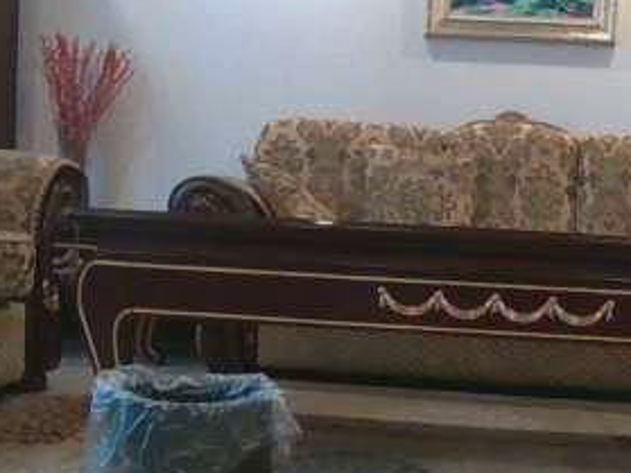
The range from the camera to the point at [480, 453] is 201 cm.
The actual distance between the trash bin @ [186, 449] and the point at [480, 453] is close to 106 cm.
The distance from the point at [184, 417] to the table @ [489, 272] is 78 cm.
The direct distance between the point at [344, 118] and the point at [591, 177] works out to 110 cm.
Of the table @ [489, 272] and the point at [184, 417], the more distant from the viewpoint is the table @ [489, 272].
